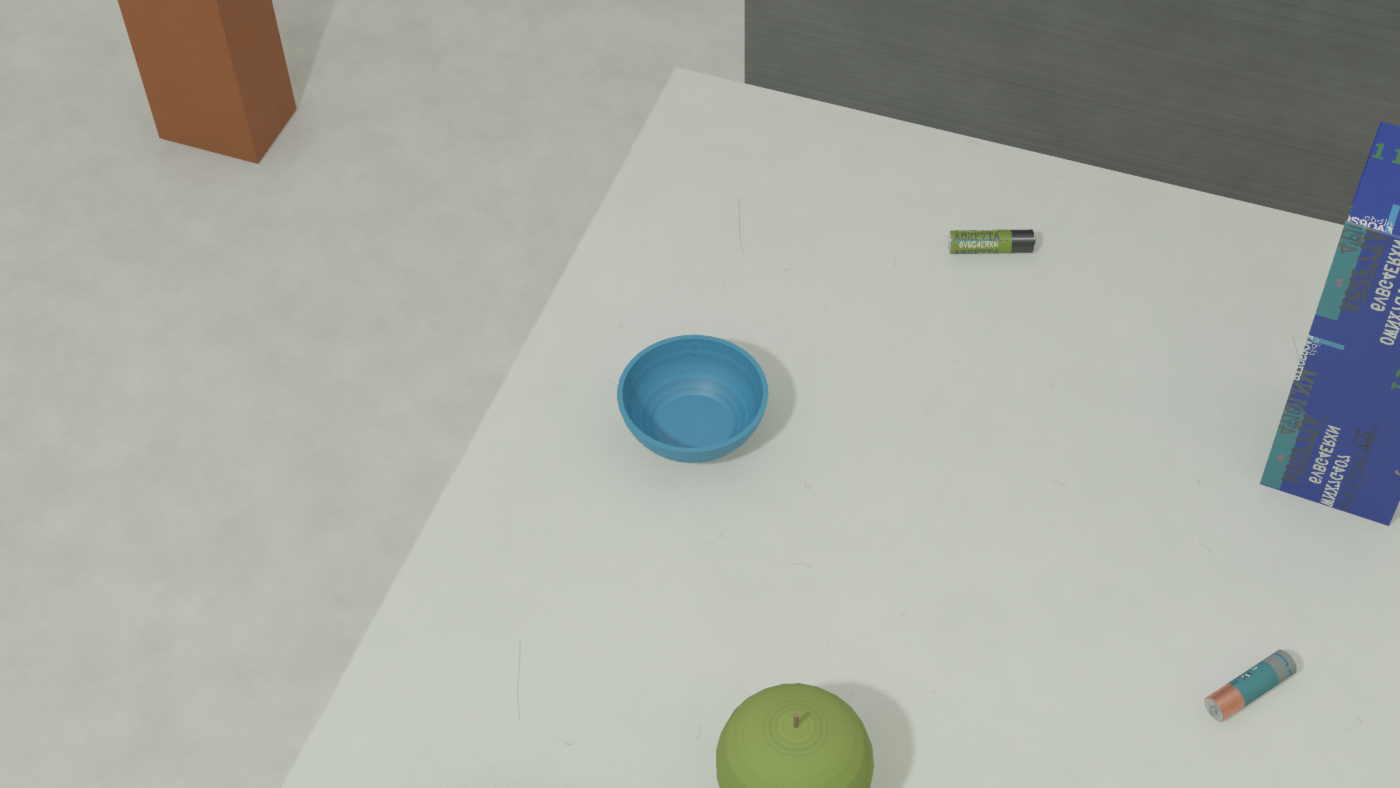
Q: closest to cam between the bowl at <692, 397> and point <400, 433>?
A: The bowl at <692, 397>
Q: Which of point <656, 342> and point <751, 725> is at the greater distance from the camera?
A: Point <656, 342>
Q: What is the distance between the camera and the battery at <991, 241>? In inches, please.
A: 48 in
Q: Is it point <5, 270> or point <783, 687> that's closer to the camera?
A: Point <783, 687>
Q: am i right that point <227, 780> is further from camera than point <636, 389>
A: Yes
